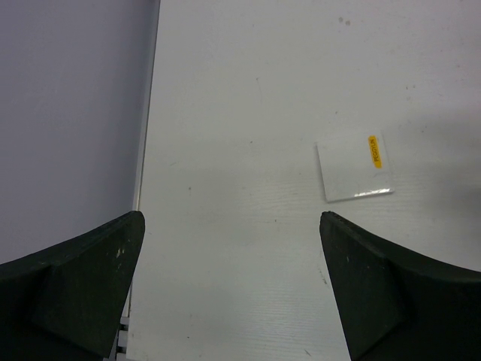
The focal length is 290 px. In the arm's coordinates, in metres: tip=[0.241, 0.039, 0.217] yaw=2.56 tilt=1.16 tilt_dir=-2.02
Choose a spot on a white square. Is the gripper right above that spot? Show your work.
White square: pixel (355, 162)
Spot straight below the gripper: (292, 242)
Error right in the picture ≈ 0.079 m
Error up in the picture ≈ 0.090 m
Picture right, in the arm's axes = (cos(yaw), sin(yaw)) = (cos(2.56), sin(2.56)) = (-0.836, 0.549)
Picture up, in the arm's axes = (-sin(yaw), cos(yaw)) = (-0.549, -0.836)
Move = error right × picture right + error up × picture up = 0.079 × (-0.836, 0.549) + 0.090 × (-0.549, -0.836) = (-0.115, -0.032) m
New position = tip + move = (0.241, 0.039) + (-0.115, -0.032) = (0.126, 0.007) m
Distance to move = √((-0.115)² + (-0.032)²) = 0.119 m
Lined up (within 0.02 m)? 0.119 ≥ 0.02, so no
